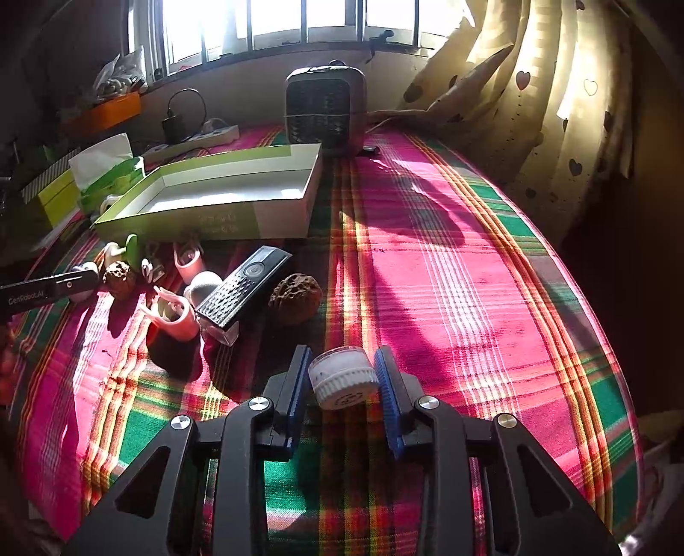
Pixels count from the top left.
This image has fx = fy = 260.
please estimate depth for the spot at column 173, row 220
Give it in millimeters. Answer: Looks like 184 millimeters.
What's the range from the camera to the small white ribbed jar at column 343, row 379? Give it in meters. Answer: 0.096 meters or so.
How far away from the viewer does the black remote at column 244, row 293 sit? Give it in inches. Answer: Around 5.3 inches.
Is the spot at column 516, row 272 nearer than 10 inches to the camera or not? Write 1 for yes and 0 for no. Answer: 1
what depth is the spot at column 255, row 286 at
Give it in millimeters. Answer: 138 millimeters, roughly.
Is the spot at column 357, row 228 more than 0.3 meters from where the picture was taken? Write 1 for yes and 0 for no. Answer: 0
